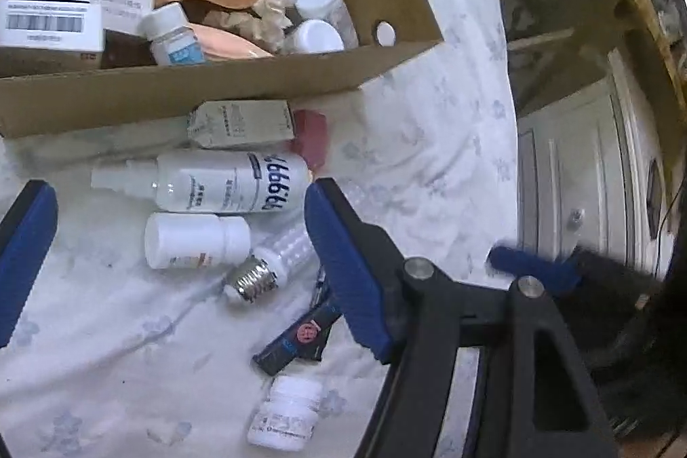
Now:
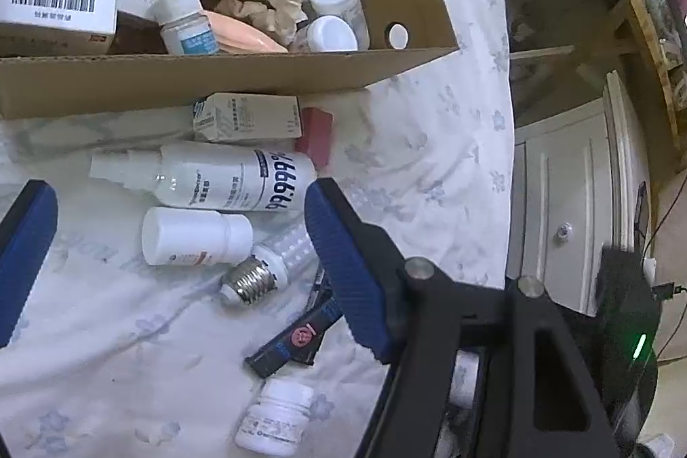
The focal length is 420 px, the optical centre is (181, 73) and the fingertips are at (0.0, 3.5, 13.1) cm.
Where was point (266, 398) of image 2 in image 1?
[276, 395]
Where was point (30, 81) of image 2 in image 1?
[28, 99]
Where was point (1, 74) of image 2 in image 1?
out of view
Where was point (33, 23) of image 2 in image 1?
[27, 46]
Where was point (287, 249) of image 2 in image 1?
[285, 248]
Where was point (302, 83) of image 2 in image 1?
[292, 86]
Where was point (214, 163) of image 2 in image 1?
[209, 168]
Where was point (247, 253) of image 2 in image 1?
[246, 253]
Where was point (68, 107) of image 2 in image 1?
[68, 122]
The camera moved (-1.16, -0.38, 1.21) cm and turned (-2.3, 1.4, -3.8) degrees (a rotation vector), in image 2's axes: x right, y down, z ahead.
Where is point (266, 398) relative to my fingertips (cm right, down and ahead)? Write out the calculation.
Match in image 1: (276, 395)
Lens distortion: too large to triangulate
Depth by eye ≈ 18.9 cm
Right of the camera ≈ 5.0 cm
Down from the camera ≈ 19.2 cm
From the fingertips = (right, down, depth) − fingertips = (5.0, 19.2, 18.9) − (0.0, 3.5, 13.1) = (5.0, 15.7, 5.8) cm
Is that point where the fingertips would close? no
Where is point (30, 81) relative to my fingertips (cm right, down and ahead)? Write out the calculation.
Match in image 1: (28, 99)
Lens distortion: too large to triangulate
Depth by eye ≈ 16.2 cm
Right of the camera ≈ -6.1 cm
Down from the camera ≈ 0.3 cm
From the fingertips = (right, down, depth) − fingertips = (-6.1, 0.3, 16.2) − (0.0, 3.5, 13.1) = (-6.1, -3.2, 3.1) cm
Is that point where the fingertips would close? no
